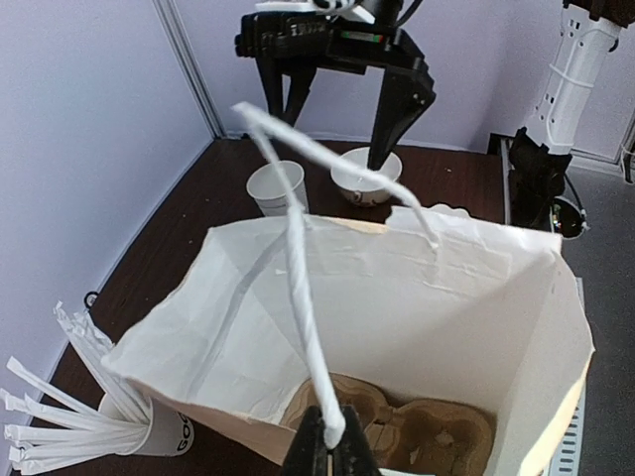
<question>Distance of the spot at (165, 22) relative to the spot at (384, 13) in centimetres? Answer in JSON.</question>
<answer>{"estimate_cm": 69.2}</answer>
<question>Say the depth of the spot at (165, 22). I need it in centimetres. Answer in JSON.</question>
<answer>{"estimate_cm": 60.4}</answer>
<question>Along the viewing direction, how far away is the spot at (39, 243) in centimetres? Answer in JSON.</question>
<answer>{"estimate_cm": 45.7}</answer>
<question>How far back from the lens is the spot at (384, 13) in centimetres? Answer in JSON.</question>
<answer>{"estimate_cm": 19.8}</answer>
<question>Quick one: depth of the spot at (431, 65) in centimetres? Answer in JSON.</question>
<answer>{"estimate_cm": 56.2}</answer>
<question>How far from the camera would you say the spot at (236, 231) is in centimetres? Answer in JSON.</question>
<answer>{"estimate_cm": 21.3}</answer>
<question>How far away does the spot at (432, 250) sit from the point where this was shot in centimetres? Answer in JSON.</question>
<answer>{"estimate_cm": 18.1}</answer>
